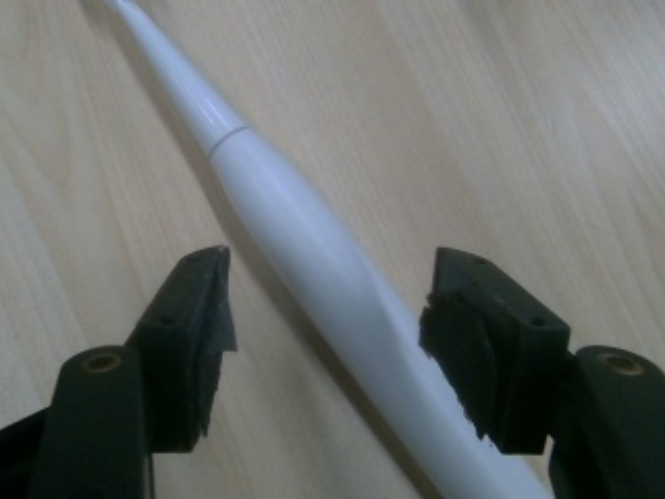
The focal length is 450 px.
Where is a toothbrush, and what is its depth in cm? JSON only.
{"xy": [346, 296], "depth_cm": 13.0}
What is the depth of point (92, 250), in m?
0.141
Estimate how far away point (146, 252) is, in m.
0.144
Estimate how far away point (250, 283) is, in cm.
14.7
